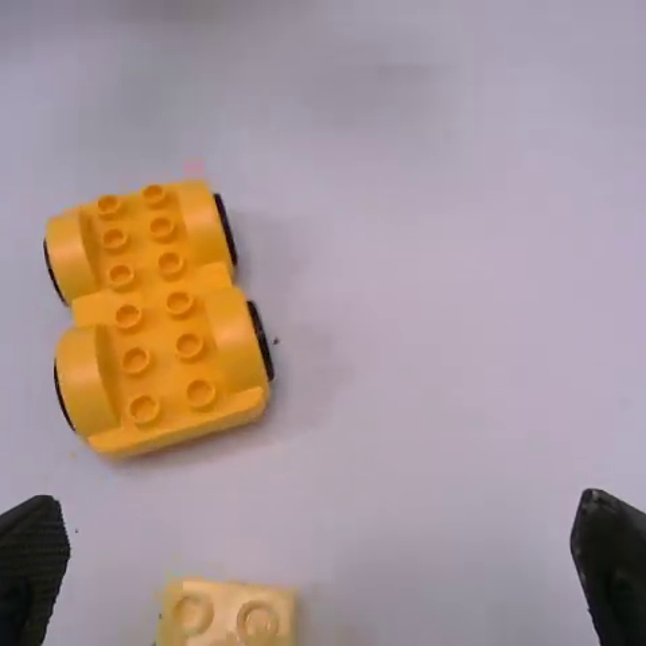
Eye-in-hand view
1. How much should the hand move in the plane at right angles to the fingers to point right at the block at <206, 613>?
[A] 26 millimetres right, then 43 millimetres up
[B] 26 millimetres right, then 43 millimetres down
[C] 26 millimetres left, then 43 millimetres up
[D] 26 millimetres left, then 43 millimetres down
D
2. Along the tool's pointing axis, how far past the tip is the block at <206, 613>?
13 millimetres
